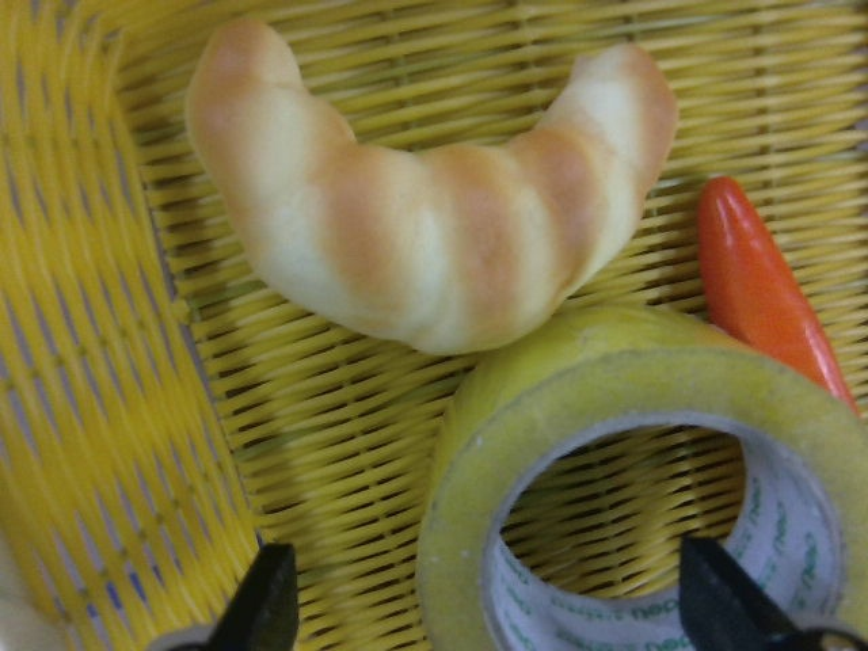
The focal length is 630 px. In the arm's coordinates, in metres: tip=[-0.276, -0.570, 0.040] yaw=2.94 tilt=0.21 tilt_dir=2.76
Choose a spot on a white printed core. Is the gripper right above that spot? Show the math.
White printed core: pixel (784, 539)
Spot straight below the gripper: (483, 552)
Error right in the image ≈ 0.076 m
Error up in the image ≈ 0.001 m
Image right, in the arm's axes = (cos(yaw), sin(yaw)) = (cos(2.94), sin(2.94)) = (-0.980, 0.200)
Image up, in the arm's axes = (-sin(yaw), cos(yaw)) = (-0.200, -0.980)
Move = error right × image right + error up × image up = 0.076 × (-0.980, 0.200) + 0.001 × (-0.200, -0.980) = (-0.075, 0.014) m
Goal = tip + move = (-0.276, -0.570) + (-0.075, 0.014) = (-0.351, -0.556) m
Distance to move = √((-0.075)² + 0.014²) = 0.076 m
Lined up (within 0.02 m)? 0.076 ≥ 0.02, so no
